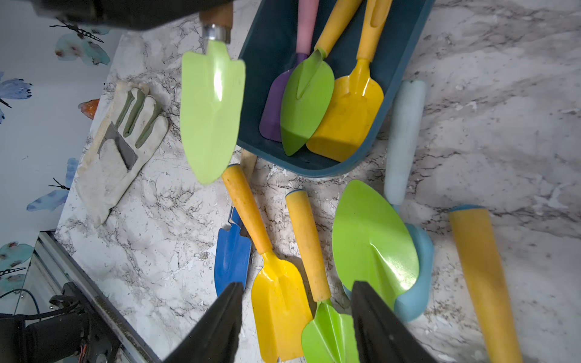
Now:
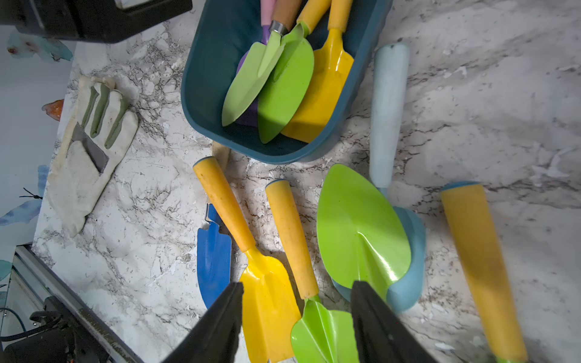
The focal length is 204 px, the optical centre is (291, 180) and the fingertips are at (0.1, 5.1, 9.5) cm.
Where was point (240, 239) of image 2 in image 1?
[259, 242]
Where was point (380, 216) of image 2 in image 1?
[392, 230]
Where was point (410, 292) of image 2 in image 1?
[417, 304]
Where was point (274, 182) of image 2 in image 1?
[293, 192]
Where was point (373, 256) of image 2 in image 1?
[384, 267]
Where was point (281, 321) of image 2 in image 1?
[292, 322]
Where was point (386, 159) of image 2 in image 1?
[401, 179]
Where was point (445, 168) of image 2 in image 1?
[454, 191]
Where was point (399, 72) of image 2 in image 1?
[417, 103]
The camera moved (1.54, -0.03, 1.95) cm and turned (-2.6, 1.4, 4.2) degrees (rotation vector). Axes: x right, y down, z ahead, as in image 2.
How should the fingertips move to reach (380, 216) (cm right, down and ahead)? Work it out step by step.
Match in image 1: (392, 230)
Lens distortion: small
Corrected for the turn = (392, 230) rotated by (2.6, -1.4, -4.2) degrees = (388, 213)
Shift in x = 388 - 380 = 8 px, too small to triangulate
Estimated depth ~ 16.4 cm
Right of the camera ~ 7.2 cm
Down from the camera ~ 2.7 cm
Offset = (right, down, depth) - fingertips = (7.2, 2.7, 16.4) - (0.1, 5.1, 9.5) = (7.1, -2.4, 6.9) cm
Would closing now pinch that exact spot? no
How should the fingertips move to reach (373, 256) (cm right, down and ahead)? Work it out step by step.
Match in image 1: (384, 267)
Lens distortion: small
Corrected for the turn = (384, 267) rotated by (2.6, -1.4, -4.2) degrees = (382, 249)
Shift in x = 382 - 373 = 9 px, too small to triangulate
Estimated depth ~ 17.1 cm
Right of the camera ~ 6.9 cm
Down from the camera ~ 5.9 cm
Offset = (right, down, depth) - fingertips = (6.9, 5.9, 17.1) - (0.1, 5.1, 9.5) = (6.8, 0.8, 7.6) cm
Would closing now pinch that exact spot? no
